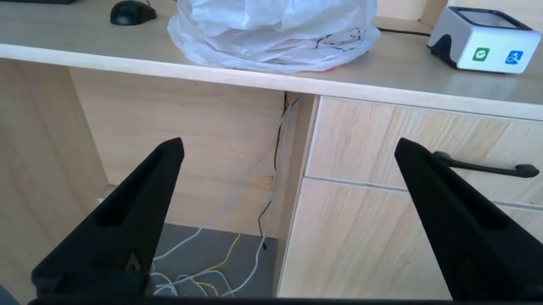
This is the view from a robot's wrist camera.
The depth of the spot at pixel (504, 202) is 357 mm.
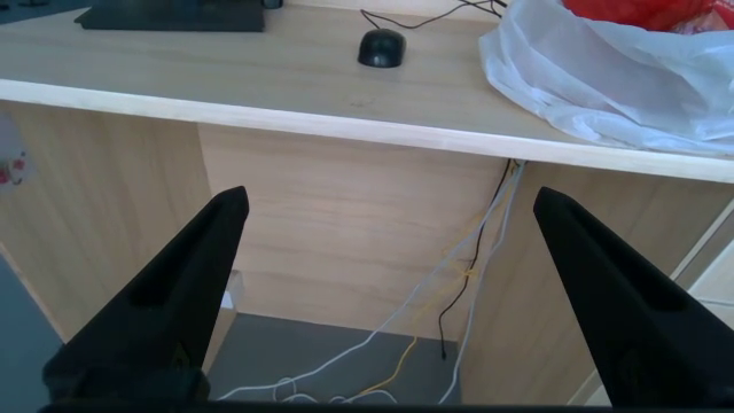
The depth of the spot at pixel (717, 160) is 260 mm.
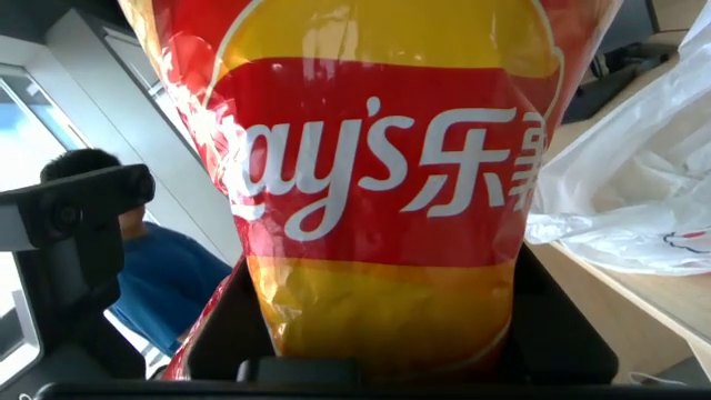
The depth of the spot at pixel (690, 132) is 427 mm.
